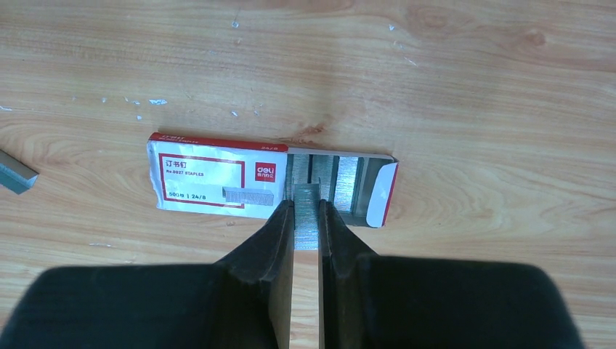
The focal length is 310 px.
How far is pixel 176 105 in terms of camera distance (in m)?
0.154

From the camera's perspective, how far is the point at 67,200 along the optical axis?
178mm

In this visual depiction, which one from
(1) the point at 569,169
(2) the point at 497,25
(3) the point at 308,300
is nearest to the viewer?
(2) the point at 497,25

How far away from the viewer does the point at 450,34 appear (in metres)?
0.137

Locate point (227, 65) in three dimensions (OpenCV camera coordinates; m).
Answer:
(-0.036, -0.050, 0.145)

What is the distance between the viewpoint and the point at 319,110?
0.500 ft

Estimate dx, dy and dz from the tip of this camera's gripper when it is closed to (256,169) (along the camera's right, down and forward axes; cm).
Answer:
(-1.8, -1.9, 0.4)

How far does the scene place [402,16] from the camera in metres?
0.135

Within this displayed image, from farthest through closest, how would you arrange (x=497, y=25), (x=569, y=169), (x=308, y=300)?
1. (x=308, y=300)
2. (x=569, y=169)
3. (x=497, y=25)

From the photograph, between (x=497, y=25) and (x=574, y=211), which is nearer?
(x=497, y=25)

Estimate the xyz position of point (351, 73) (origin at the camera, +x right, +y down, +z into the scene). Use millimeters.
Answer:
(22, -46, 145)

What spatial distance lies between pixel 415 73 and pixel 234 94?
8.6cm

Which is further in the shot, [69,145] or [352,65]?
[69,145]

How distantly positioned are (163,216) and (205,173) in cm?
4.9

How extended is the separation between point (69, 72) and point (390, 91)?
0.506 feet

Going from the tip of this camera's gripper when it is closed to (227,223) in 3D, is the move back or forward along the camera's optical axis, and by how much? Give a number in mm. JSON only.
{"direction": "forward", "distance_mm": 32}

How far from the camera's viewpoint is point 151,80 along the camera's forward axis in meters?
0.149

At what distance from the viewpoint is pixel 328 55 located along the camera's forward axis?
142 millimetres

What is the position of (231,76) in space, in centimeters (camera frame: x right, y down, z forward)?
(-3.5, -4.5, 14.7)

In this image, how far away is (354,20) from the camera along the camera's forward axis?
0.136m

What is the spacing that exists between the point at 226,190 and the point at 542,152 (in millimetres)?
163

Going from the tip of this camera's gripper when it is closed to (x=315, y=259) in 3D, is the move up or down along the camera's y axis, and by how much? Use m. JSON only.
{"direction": "down", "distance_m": 0.035}

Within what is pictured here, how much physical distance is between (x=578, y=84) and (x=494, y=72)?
4.0 cm

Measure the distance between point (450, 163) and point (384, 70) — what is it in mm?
61

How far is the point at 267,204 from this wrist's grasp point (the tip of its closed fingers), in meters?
0.018

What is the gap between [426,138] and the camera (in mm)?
157

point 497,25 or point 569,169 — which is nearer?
point 497,25
